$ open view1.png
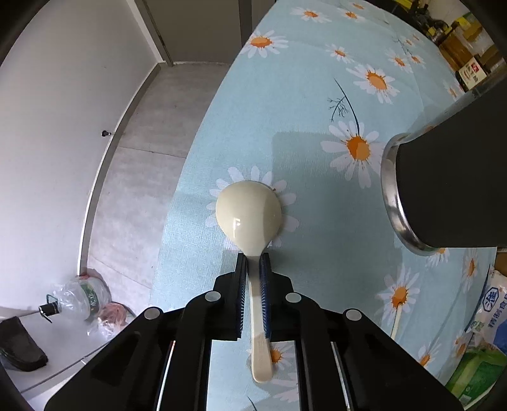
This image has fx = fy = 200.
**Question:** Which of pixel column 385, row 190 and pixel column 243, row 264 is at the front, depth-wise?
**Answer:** pixel column 243, row 264

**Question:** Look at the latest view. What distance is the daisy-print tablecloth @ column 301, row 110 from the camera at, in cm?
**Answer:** approximately 14.2 cm

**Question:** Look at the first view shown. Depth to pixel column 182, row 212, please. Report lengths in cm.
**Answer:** approximately 13.2 cm

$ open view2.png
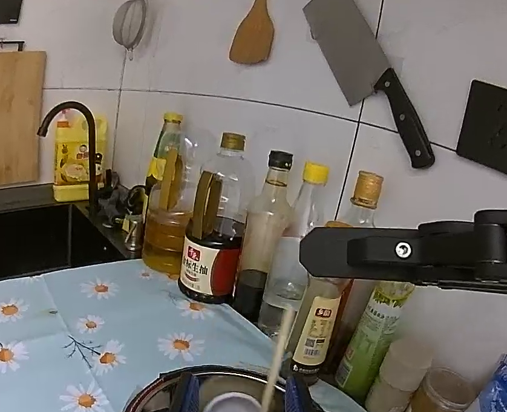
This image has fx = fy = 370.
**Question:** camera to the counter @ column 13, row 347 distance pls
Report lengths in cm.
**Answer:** approximately 37.1 cm

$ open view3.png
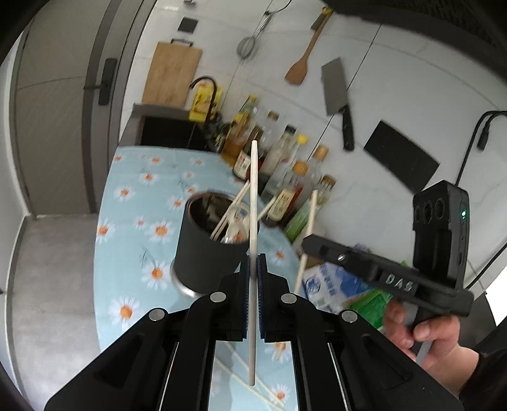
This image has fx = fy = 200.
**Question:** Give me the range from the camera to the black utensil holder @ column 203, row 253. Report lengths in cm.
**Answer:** approximately 23.9 cm

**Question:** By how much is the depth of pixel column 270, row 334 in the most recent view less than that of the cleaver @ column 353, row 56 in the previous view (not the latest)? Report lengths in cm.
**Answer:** 38.3 cm

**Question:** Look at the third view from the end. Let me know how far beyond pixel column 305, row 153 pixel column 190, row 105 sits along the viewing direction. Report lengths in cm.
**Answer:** approximately 96.9 cm

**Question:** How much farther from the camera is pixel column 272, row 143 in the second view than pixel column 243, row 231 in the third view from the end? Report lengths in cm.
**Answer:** 45.6 cm

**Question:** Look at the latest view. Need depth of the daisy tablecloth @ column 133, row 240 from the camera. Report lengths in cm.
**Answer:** approximately 33.9 cm

